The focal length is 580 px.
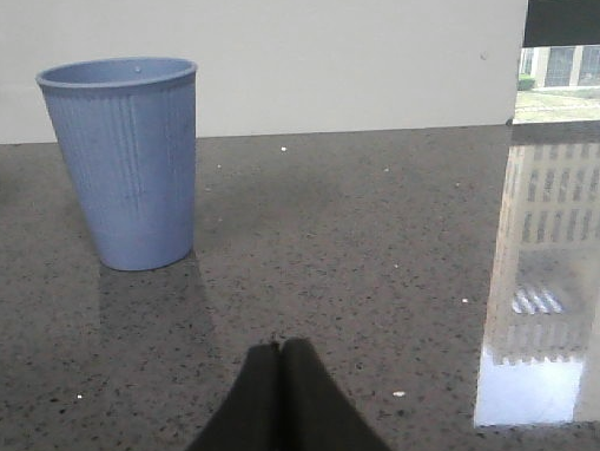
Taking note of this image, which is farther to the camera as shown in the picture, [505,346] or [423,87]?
[423,87]

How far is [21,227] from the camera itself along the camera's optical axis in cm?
38.8

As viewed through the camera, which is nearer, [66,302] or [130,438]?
[130,438]

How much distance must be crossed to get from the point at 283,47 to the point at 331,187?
6.80 inches

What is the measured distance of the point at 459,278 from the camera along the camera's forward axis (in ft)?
1.02

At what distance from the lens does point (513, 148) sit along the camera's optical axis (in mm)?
505

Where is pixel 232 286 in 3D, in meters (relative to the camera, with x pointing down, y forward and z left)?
(0.033, 0.308, 0.036)

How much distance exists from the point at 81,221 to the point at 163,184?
12.2cm

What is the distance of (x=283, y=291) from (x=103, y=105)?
128mm

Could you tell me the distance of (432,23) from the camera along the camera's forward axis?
53.5 cm

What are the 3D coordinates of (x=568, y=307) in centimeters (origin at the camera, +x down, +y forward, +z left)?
(4.0, 28.6, -13.0)

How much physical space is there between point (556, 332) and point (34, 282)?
26.8cm

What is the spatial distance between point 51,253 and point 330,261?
170mm

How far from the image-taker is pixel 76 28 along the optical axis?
0.53 m

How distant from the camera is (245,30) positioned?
531 millimetres

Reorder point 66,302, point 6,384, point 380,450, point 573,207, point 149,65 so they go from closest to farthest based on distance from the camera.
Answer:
point 380,450
point 6,384
point 66,302
point 149,65
point 573,207

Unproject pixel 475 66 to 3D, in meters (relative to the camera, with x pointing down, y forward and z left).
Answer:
(-0.150, 0.553, -0.165)

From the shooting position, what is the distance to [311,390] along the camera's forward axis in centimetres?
8.7

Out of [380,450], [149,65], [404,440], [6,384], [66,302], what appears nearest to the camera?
[380,450]

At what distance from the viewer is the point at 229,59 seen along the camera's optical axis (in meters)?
0.54

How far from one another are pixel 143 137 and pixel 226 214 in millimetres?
123

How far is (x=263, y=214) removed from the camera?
39.7 centimetres

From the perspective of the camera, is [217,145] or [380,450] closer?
[380,450]
